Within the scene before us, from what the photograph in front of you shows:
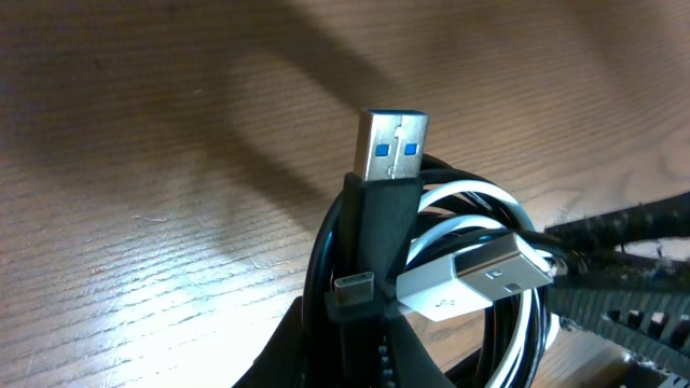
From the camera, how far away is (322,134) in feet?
0.61

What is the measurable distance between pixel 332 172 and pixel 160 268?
0.10 metres

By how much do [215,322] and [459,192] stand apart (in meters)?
0.13

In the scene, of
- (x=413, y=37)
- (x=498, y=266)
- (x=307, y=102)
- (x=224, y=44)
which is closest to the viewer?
(x=498, y=266)

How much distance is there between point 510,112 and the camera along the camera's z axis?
0.806 ft

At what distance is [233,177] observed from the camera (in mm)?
168

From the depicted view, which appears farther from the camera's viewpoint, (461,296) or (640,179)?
(640,179)

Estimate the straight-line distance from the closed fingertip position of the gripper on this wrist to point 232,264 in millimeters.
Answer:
95

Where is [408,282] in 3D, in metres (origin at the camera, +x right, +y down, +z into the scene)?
(0.015, 0.022, 0.087)

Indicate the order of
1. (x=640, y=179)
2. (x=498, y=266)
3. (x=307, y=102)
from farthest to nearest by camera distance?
1. (x=640, y=179)
2. (x=307, y=102)
3. (x=498, y=266)

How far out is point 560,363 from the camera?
309 mm

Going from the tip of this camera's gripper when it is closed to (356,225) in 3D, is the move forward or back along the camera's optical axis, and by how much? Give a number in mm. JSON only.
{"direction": "back", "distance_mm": 18}

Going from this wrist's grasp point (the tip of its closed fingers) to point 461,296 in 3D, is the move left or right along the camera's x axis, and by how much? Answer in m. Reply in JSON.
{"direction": "right", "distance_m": 0.030}

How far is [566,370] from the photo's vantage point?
1.034 ft

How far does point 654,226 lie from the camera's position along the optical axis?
91 millimetres

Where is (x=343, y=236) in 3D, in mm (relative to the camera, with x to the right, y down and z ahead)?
(-1, 10, 80)

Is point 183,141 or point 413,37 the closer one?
point 183,141

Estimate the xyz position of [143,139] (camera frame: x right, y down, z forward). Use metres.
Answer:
(-0.087, -0.024, 0.149)

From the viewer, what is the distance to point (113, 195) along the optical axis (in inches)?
5.78

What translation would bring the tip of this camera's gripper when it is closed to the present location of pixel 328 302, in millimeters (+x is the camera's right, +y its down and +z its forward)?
(-3, -10, -19)

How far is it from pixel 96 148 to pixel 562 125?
0.996ft

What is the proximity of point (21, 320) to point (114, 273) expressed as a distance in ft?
0.12

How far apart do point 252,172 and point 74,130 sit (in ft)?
0.24

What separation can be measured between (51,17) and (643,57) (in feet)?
1.39

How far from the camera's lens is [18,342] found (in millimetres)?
138

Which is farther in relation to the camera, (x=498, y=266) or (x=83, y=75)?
(x=83, y=75)

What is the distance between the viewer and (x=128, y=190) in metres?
0.15
